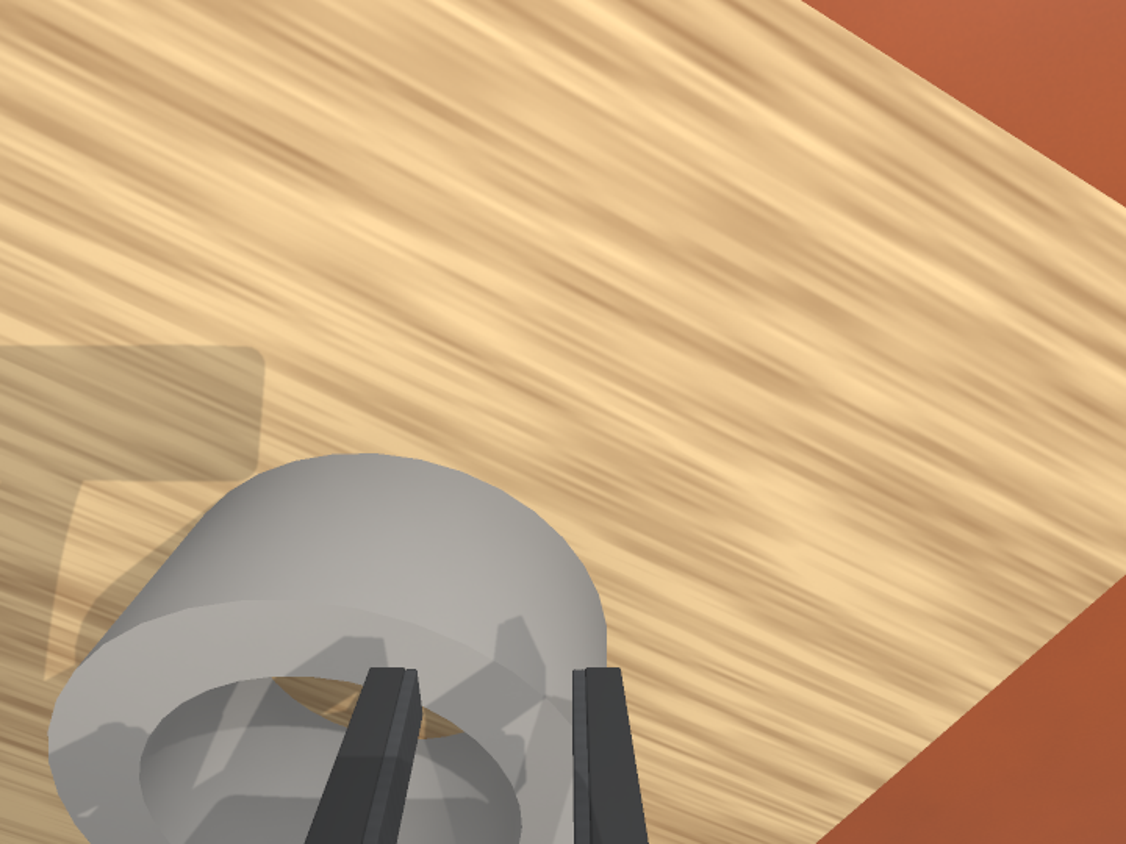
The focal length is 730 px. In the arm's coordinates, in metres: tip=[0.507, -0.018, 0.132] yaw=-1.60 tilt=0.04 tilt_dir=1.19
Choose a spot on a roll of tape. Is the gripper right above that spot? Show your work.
Roll of tape: at (335, 610)
Where the gripper would land: (530, 475)
Offset right in the image ~ -0.028 m
Offset up in the image ~ 0.003 m
Image right, in the arm's axes = (cos(yaw), sin(yaw)) = (cos(-1.60), sin(-1.60)) = (-0.029, -1.000)
Image up, in the arm's axes = (-sin(yaw), cos(yaw)) = (1.000, -0.029)
Move = offset right * image right + offset up * image up = -0.028 * (-0.029, -1.000) + 0.003 * (1.000, -0.029) = (0.004, 0.028) m
New position = tip + move = (0.507, -0.018) + (0.004, 0.028) = (0.511, 0.010) m
Length of the move = sqrt(0.004**2 + 0.028**2) = 0.028 m
Lined up (within 0.02 m)? 0.028 >= 0.02, so no
